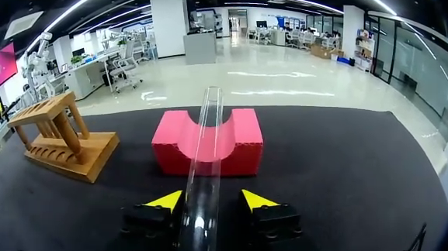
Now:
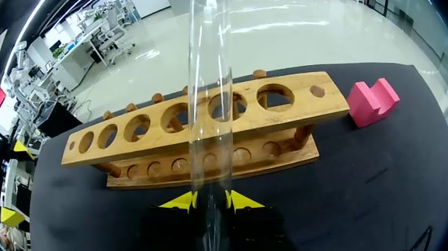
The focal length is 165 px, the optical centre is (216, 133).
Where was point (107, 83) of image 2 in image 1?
[107, 107]
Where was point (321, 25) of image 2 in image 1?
[321, 94]
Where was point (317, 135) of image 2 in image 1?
[113, 165]
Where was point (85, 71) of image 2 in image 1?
[93, 89]
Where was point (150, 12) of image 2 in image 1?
[167, 54]
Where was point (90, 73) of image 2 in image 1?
[96, 92]
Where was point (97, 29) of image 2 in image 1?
[115, 54]
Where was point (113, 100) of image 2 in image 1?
hidden
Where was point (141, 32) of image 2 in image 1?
[155, 71]
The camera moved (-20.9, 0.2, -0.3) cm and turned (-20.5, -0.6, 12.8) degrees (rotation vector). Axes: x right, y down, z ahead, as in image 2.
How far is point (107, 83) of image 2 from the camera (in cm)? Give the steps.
Match in image 1: (107, 107)
Lens distortion: too large to triangulate
Depth ≈ 193.9 cm
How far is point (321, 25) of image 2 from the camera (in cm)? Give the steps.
Match in image 1: (321, 94)
Lens distortion: too large to triangulate
Depth ≈ 175.7 cm
